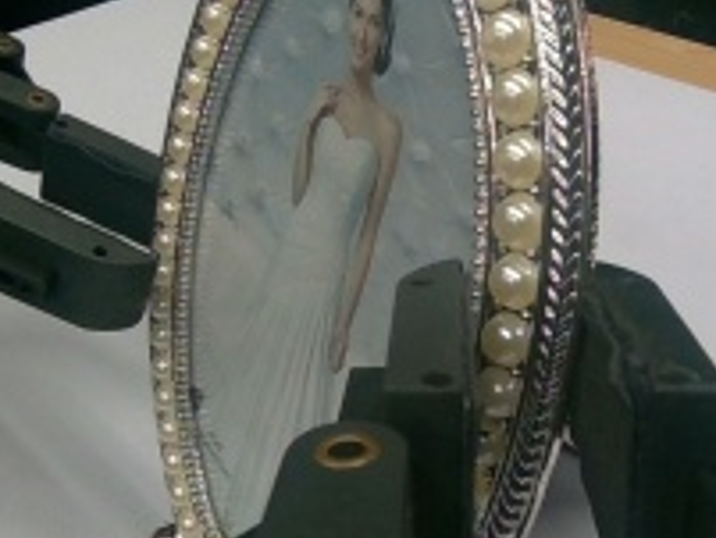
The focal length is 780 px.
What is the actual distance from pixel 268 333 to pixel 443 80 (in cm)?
8.1

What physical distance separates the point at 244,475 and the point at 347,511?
120 millimetres

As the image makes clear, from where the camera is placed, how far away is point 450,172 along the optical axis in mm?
117

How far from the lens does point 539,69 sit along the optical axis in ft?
0.31

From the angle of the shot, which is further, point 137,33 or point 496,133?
point 137,33

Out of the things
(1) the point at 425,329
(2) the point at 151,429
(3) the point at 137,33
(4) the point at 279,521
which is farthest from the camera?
(3) the point at 137,33

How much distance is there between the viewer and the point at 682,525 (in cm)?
7.5

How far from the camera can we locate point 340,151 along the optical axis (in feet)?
0.52

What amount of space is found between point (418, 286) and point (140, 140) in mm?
312

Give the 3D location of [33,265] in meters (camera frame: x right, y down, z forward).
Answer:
(-0.073, -0.001, 0.188)

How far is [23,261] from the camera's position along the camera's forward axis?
18.8 centimetres

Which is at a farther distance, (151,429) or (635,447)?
(151,429)

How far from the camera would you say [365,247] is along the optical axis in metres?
0.15

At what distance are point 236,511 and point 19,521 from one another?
81 millimetres

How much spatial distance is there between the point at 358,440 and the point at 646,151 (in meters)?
0.31

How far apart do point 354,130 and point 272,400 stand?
0.06m

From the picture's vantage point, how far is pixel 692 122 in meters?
0.36

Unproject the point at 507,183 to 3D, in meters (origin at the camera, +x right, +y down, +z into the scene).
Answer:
(0.019, -0.011, 0.095)

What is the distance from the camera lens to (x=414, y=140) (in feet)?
0.42

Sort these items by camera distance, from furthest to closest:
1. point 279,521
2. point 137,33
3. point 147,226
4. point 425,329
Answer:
point 137,33 > point 147,226 > point 425,329 > point 279,521

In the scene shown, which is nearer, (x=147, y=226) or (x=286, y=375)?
(x=286, y=375)

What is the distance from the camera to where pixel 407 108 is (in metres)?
0.13

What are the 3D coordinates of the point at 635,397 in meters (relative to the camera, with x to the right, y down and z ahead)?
(0.028, 0.013, 0.074)
